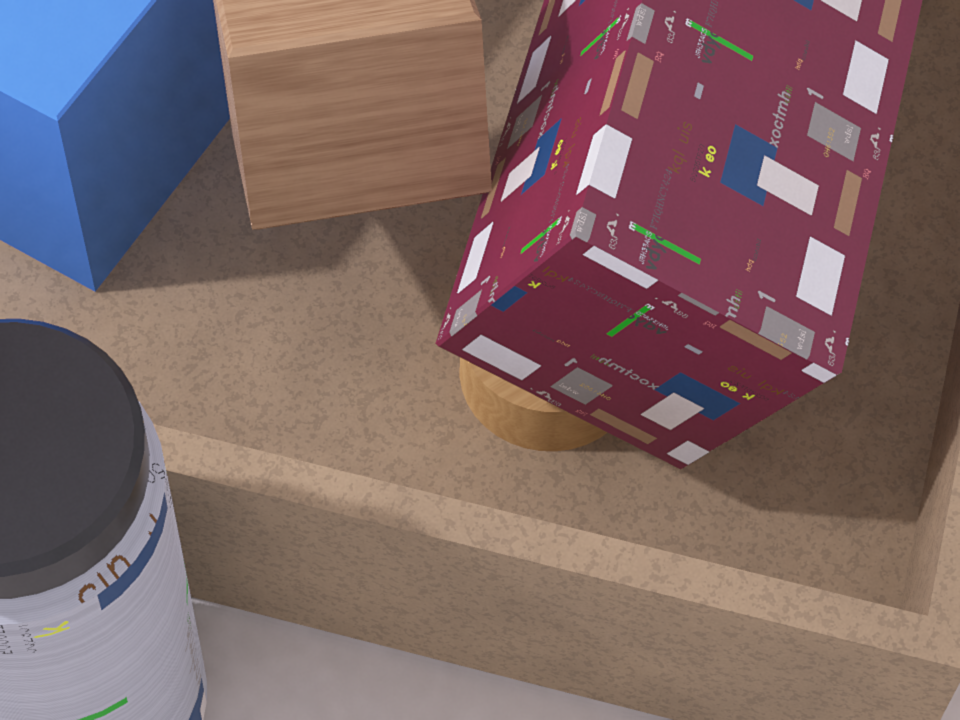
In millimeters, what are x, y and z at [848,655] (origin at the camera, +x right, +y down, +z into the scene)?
(85, 68, 577)

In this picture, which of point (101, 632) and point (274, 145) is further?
point (274, 145)

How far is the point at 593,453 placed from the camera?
2.203 ft

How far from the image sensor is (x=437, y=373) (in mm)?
682

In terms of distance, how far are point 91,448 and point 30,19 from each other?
0.17 m

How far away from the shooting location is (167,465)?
1.925 ft

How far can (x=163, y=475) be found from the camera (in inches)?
20.67

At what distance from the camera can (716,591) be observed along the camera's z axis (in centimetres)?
57.5

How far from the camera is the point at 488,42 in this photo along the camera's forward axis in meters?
0.73

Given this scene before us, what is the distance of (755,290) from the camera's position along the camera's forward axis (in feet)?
1.92

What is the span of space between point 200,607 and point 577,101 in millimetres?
166

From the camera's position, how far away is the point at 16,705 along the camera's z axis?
54.9 cm

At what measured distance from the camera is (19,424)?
508 mm

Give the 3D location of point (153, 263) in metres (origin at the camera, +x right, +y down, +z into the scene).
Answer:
(-0.091, -0.027, 0.696)

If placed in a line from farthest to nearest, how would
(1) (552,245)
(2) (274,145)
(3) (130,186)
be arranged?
(3) (130,186) > (2) (274,145) > (1) (552,245)

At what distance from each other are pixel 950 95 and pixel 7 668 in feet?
1.12

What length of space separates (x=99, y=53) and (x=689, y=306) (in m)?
0.17

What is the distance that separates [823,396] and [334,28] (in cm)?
17.5

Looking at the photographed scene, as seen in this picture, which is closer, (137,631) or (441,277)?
(137,631)

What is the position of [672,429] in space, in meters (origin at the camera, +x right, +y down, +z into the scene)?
(0.048, 0.017, 0.628)

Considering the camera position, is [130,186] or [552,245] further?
[130,186]

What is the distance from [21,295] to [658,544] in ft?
0.62

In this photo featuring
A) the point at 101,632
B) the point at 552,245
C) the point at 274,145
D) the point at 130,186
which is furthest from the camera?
the point at 130,186
